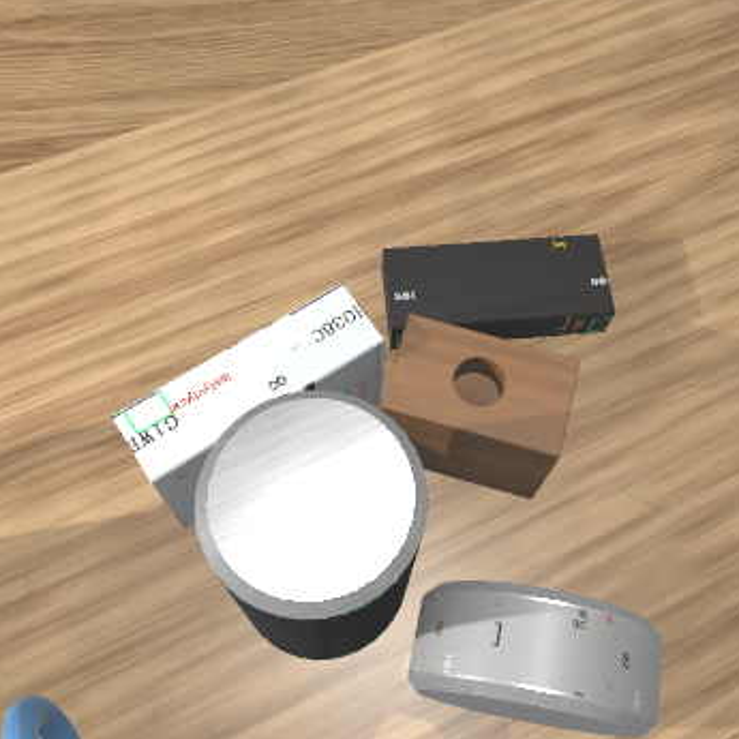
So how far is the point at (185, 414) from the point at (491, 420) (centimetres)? Roughly 10.9 centimeters.
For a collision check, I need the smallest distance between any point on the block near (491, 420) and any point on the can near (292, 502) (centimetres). Roughly 1.9 centimeters.
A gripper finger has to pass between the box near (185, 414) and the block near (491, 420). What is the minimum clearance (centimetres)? Roughly 0.5 centimeters.
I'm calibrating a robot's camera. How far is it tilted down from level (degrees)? Roughly 68 degrees.
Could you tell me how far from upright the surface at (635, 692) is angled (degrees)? Roughly 49 degrees.
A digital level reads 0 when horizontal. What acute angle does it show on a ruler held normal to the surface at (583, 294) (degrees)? Roughly 90 degrees.
